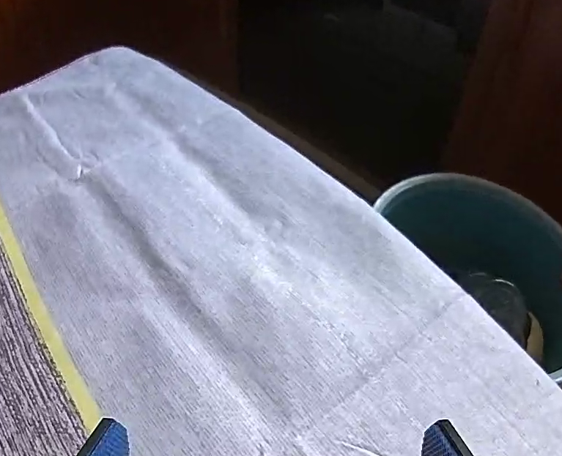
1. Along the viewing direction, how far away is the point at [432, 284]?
About 26.4 cm
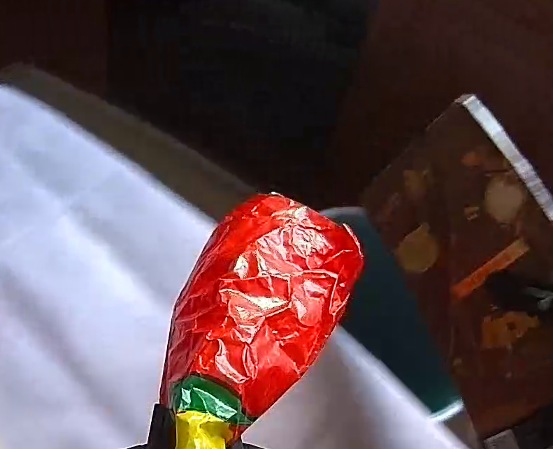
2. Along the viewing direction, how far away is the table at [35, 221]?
About 29.6 cm
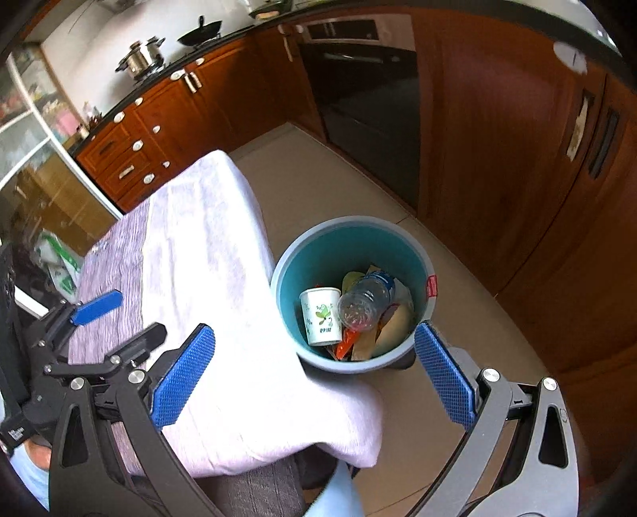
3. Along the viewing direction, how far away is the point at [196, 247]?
About 37.1 cm
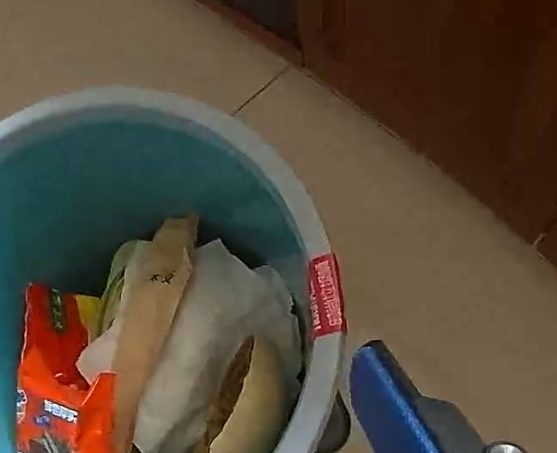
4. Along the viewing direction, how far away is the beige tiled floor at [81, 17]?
About 87.6 cm
